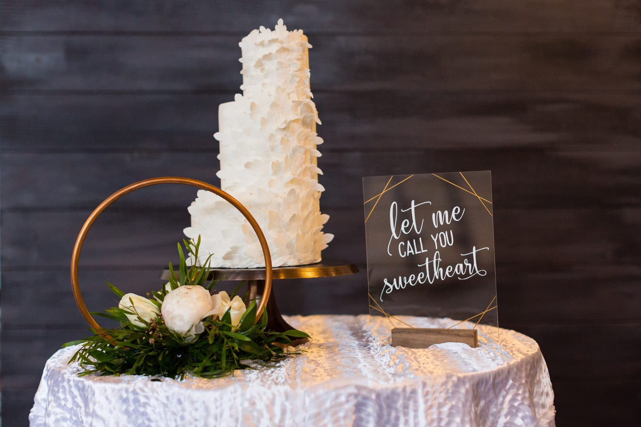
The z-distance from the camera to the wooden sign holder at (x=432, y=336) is 1.3 meters.
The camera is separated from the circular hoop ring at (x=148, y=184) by 1.2 meters.
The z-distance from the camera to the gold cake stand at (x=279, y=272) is 1.2 meters.
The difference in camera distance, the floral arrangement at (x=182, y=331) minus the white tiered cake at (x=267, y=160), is -0.2 meters.
